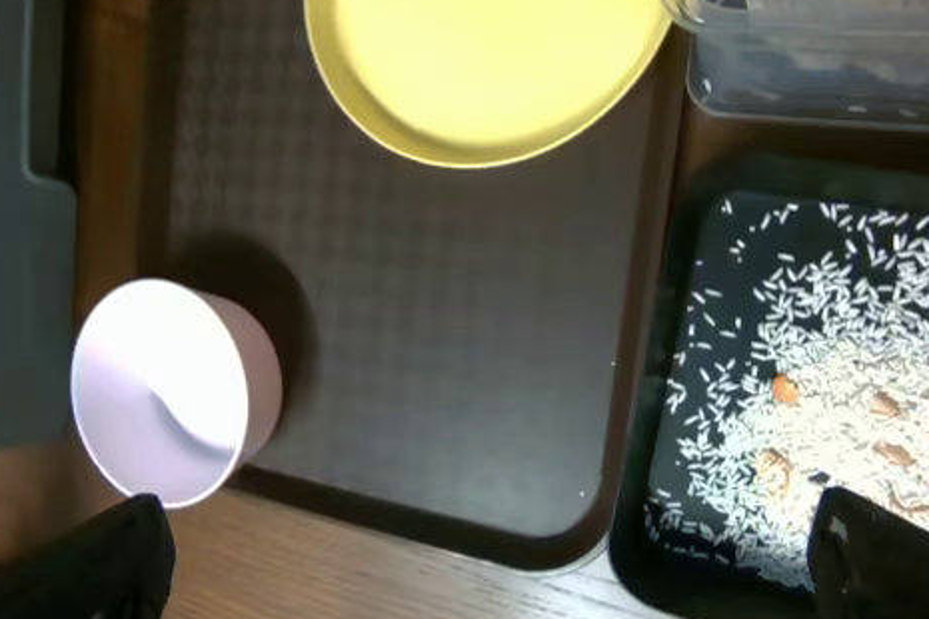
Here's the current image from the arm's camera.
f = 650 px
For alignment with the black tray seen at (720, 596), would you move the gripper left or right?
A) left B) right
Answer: B) right
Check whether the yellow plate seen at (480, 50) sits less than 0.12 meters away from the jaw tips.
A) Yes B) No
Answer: B) No
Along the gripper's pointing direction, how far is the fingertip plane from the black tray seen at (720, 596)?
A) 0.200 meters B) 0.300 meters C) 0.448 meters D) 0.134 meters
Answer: D) 0.134 meters
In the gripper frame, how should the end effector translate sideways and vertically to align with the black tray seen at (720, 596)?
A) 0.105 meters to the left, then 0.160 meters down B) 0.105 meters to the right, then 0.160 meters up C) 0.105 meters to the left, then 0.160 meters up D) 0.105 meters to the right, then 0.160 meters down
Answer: D) 0.105 meters to the right, then 0.160 meters down
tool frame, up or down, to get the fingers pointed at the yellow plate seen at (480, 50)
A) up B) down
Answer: A) up
